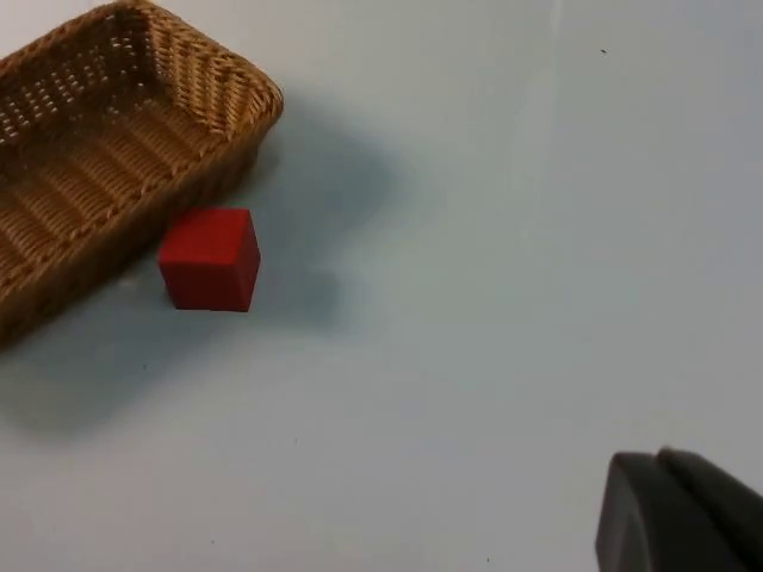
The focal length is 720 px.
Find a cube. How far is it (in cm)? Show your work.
Position in the image: (211, 257)
Edges: (157, 260), (259, 260)
Size in pixels = 259 - 157 = 102 px
True size ~ 7.0 cm
Depth = focal length * true size / size in pixels = 720 * 7.0 / 102 = 49.4 cm
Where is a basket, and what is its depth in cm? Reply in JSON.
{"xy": [109, 107], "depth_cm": 61.0}
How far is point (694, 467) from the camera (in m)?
0.111
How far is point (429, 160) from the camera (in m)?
0.580
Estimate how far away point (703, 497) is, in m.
0.101
